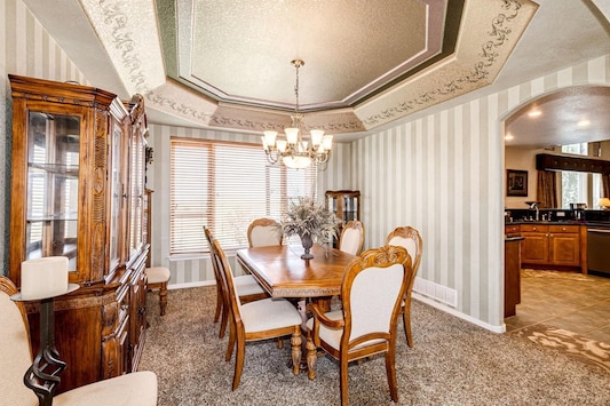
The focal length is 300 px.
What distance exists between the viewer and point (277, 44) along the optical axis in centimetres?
264

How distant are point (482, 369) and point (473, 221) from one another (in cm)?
155

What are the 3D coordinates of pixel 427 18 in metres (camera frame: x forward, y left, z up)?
(2.20, -0.93, 1.39)

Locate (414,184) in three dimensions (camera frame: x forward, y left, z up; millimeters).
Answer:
(4115, -1551, 258)

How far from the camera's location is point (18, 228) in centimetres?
157

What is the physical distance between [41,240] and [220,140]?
342cm

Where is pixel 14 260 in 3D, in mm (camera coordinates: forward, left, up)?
(1569, 1406, -278)

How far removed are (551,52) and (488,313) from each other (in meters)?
2.46

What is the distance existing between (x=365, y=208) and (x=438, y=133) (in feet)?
6.49

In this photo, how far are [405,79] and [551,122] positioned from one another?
124 inches

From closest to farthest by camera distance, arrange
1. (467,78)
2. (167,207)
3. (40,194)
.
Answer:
(40,194) < (467,78) < (167,207)

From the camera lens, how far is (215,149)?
4918 mm

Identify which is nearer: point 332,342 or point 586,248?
point 332,342

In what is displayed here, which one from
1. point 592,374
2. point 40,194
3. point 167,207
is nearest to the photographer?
point 40,194

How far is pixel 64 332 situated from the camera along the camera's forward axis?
5.45 ft

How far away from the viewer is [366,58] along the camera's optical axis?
2.87 metres

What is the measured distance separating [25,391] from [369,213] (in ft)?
15.1

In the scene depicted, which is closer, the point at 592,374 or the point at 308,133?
the point at 592,374

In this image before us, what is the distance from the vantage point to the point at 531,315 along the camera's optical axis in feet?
11.0

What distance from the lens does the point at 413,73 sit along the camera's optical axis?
319cm

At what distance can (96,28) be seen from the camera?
2.01 meters

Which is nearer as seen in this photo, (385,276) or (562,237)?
(385,276)

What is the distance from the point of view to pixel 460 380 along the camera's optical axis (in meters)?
2.13
